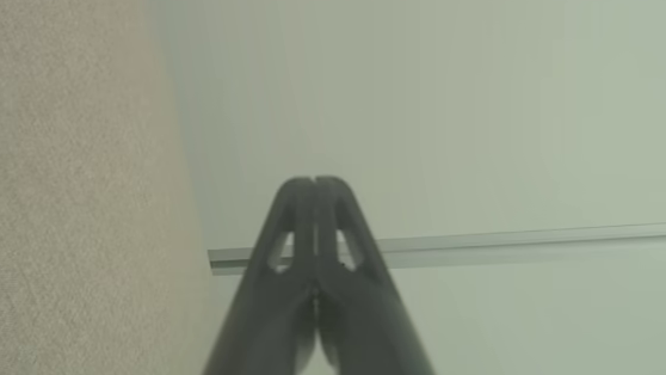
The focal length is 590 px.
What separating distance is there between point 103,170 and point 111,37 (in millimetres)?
87

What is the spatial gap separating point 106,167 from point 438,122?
1.301 ft

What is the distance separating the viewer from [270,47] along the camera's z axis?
0.609 metres

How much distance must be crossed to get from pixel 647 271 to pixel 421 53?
1.303 feet

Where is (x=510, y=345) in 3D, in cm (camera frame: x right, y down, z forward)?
(23.7, 21.2, 79.7)

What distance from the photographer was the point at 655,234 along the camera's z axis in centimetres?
67.8

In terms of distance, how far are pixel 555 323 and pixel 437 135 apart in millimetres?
317

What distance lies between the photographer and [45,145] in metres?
0.258

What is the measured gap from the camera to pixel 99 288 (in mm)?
305

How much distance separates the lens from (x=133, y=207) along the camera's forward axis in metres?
0.364

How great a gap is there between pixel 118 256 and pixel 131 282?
0.025 metres

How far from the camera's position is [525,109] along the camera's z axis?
0.610 metres

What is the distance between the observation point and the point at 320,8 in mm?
586

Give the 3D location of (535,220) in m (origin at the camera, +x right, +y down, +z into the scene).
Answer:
(0.233, 0.038, 0.680)

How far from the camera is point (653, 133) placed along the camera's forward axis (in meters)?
0.606

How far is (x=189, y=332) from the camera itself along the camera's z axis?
1.544 ft

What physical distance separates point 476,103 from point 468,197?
0.376 ft

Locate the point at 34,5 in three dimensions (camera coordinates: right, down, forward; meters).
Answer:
(-0.135, -0.082, 0.255)
